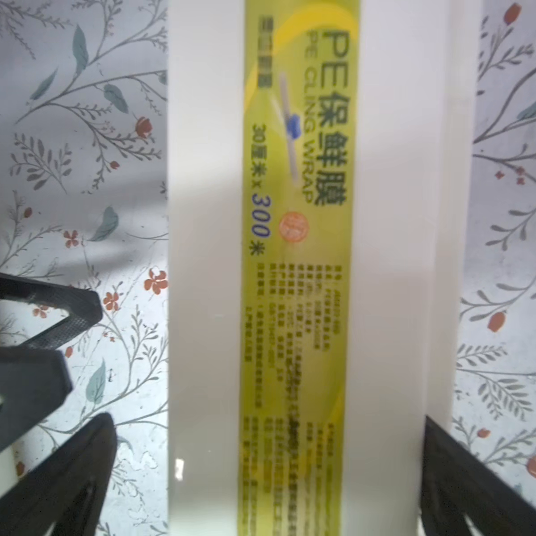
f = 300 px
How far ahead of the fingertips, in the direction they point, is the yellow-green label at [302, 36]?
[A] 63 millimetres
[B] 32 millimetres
B
